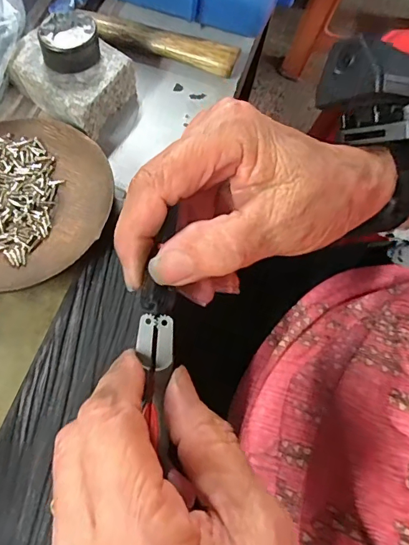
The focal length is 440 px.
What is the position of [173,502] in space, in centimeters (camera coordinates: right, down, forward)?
(-1.0, 6.0, 12.7)

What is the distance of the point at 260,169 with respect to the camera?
0.172 m

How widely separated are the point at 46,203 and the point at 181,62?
15.2 centimetres

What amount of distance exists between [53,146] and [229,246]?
0.159 m

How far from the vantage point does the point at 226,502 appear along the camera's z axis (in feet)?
0.482

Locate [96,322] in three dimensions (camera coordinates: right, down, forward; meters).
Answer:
(-0.056, 0.025, 0.224)

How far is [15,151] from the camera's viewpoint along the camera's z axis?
0.830ft

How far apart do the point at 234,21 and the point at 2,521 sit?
33.9cm

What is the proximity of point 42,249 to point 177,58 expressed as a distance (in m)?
0.178

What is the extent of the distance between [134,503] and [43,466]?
101mm

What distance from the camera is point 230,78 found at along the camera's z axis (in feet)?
1.020

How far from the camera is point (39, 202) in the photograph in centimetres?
24.5

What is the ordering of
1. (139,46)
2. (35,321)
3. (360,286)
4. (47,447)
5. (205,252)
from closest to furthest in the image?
(205,252) < (47,447) < (35,321) < (139,46) < (360,286)

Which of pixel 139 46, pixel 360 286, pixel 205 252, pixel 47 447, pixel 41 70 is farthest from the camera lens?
pixel 360 286

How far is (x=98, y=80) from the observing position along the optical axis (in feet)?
0.859

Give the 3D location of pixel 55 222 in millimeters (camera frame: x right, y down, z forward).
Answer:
(-86, -29, 242)

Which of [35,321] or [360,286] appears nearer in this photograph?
[35,321]

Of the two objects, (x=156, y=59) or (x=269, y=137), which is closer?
(x=269, y=137)

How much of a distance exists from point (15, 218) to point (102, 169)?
0.192 feet

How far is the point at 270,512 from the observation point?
0.481 ft

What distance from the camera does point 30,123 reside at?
0.258m

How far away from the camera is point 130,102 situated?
0.976ft

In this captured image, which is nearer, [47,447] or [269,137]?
[269,137]
